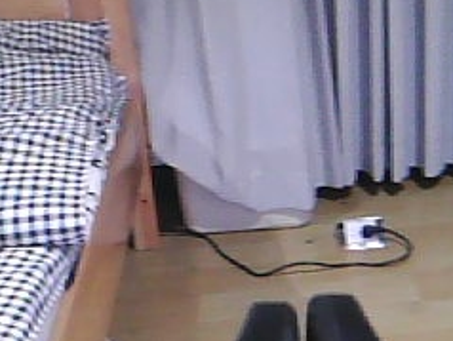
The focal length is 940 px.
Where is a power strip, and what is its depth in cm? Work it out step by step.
Position in the image: (358, 235)
Edge pixels: (335, 234), (383, 234)
Size in pixels = 383 - 335 = 48 px
Physical size ≈ 11.9 cm
Distance = focal length · physical size / size in pixels = 940 · 11.9 / 48 = 233.0 cm
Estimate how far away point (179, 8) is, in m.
2.296
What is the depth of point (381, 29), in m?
2.464
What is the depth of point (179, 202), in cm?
244.4
